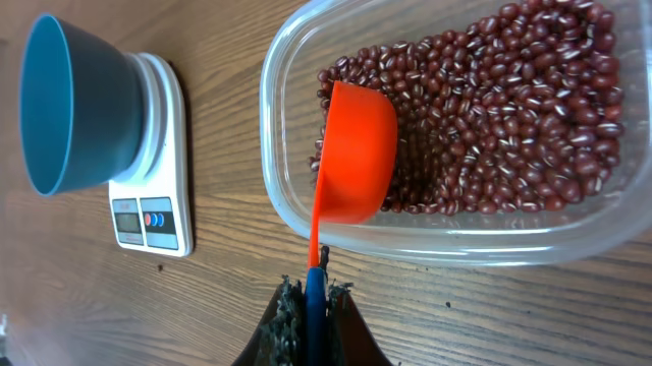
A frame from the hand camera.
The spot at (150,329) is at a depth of 399 millimetres.
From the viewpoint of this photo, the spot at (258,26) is 284 millimetres away.
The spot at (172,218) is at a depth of 329 millimetres.
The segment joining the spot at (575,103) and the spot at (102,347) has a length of 622 millimetres.
